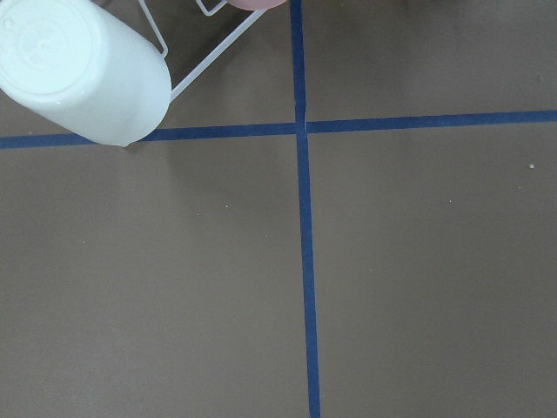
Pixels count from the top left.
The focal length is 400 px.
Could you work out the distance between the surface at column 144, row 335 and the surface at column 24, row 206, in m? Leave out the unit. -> 0.150
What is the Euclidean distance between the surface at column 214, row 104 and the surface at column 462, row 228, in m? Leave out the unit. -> 0.238
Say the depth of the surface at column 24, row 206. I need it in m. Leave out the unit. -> 0.344
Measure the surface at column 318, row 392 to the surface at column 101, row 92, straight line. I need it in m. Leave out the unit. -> 0.296
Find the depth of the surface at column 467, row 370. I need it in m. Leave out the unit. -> 0.357
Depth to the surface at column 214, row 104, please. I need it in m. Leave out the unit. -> 0.341
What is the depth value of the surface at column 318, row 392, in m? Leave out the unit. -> 0.357
